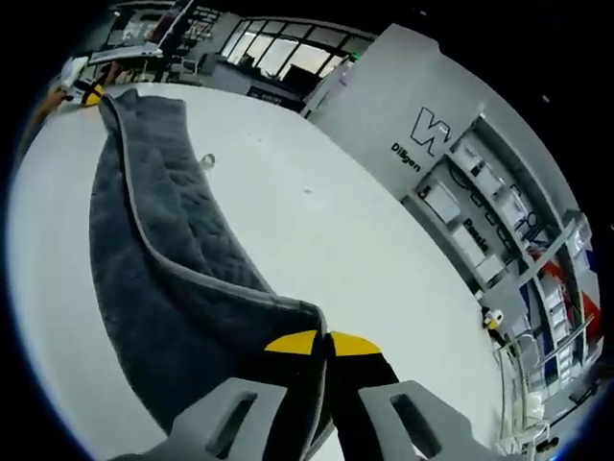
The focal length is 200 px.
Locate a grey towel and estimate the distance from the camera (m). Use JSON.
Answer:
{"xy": [153, 259], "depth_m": 0.121}

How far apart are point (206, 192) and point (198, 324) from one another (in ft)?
0.55

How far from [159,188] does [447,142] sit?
103.28 inches

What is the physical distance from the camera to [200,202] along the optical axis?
20.4 cm

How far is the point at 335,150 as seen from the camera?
0.79 metres

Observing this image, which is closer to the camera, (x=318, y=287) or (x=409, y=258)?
(x=318, y=287)

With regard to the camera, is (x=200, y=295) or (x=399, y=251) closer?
(x=200, y=295)

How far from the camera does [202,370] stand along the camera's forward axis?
101mm

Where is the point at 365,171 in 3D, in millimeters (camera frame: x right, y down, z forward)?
(194, -287, 812)

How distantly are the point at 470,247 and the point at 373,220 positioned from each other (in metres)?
1.86

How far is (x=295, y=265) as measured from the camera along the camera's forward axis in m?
0.24

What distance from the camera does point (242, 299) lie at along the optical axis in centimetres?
14.7

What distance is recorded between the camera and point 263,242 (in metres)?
0.24

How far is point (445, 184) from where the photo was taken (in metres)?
2.00

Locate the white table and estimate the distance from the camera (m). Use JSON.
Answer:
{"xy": [317, 221], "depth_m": 0.336}

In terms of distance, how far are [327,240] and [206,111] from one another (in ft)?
1.53

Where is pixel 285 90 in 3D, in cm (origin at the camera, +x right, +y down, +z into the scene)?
(-40.7, -178.9, 194.2)

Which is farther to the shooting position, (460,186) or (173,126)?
(460,186)

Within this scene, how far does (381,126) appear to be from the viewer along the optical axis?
2.17m
